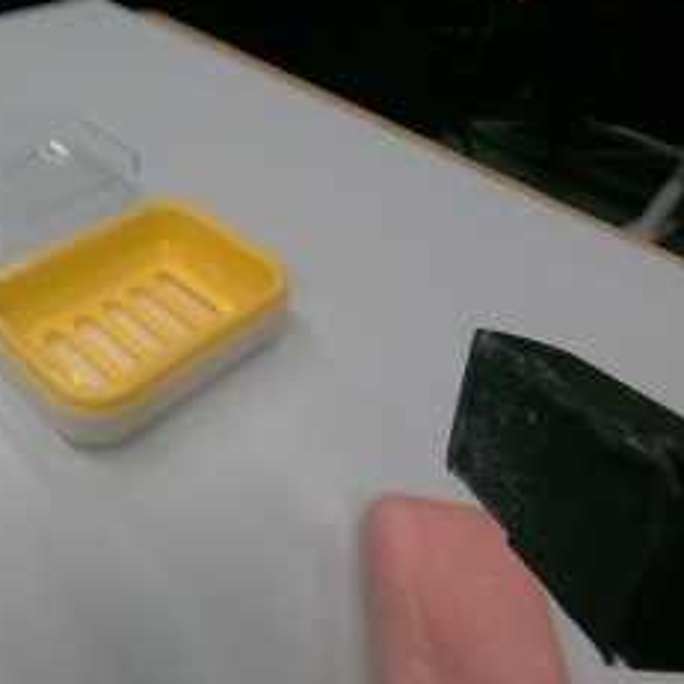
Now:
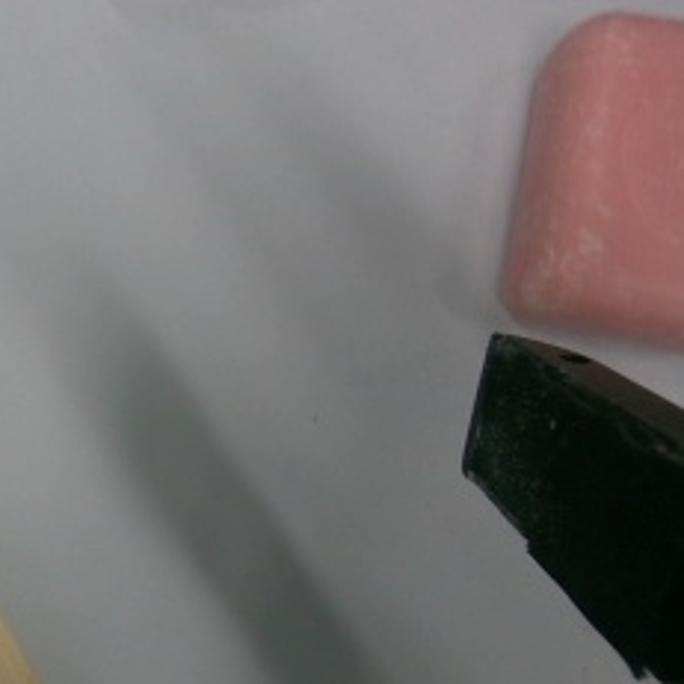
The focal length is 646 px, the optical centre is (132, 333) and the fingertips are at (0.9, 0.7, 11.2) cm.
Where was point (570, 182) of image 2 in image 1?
[397, 622]
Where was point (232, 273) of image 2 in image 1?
out of view
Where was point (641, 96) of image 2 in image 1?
[425, 553]
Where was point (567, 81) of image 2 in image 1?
[375, 540]
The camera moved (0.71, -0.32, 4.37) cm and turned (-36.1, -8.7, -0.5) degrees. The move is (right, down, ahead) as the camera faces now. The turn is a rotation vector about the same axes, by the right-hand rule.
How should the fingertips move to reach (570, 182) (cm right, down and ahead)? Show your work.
Match in image 1: (397, 622)
Lens distortion: small
With the camera's turn undone = (397, 622) rotated by (36.1, 8.7, 0.5) degrees = (497, 203)
Disparity in x = 497 - 570 = -73 px
Pixels from centre = 497 - 132 = 365 px
Depth = (focal length * move right - pixels from centre * move ahead) / disparity = (646 * 0.71 - 365 * 4.37) / (-73) = (458.66 - 1595.05) / (-73) = -1136.39 / (-73) = 15.6 cm
Right of the camera = (x - centre x) * depth / focal length = (570 - 132) * 15.6 / 646 = 10.6 cm
Down from the camera = (y - centre y) * depth / focal length = (182 - 333) * 15.6 / 646 = -3.6 cm
From the fingertips = (right, down, depth) - fingertips = (10.6, -3.6, 15.6) - (0.9, 0.7, 11.2) = (9.7, -4.3, 4.4) cm
Is that point where the fingertips would close? no
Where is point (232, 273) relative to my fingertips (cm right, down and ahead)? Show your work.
Match in image 1: out of view, so can't triangulate
Depth ~ 18.2 cm
Right of the camera = (x - centre x) * depth / focal length = (232 - 132) * 18.2 / 646 = 2.8 cm
Down from the camera = (y - centre y) * depth / focal length = (273 - 333) * 18.2 / 646 = -1.7 cm
From the fingertips = (right, down, depth) - fingertips = (2.8, -1.7, 18.2) - (0.9, 0.7, 11.2) = (1.9, -2.4, 7.0) cm
Is that point where the fingertips would close? no
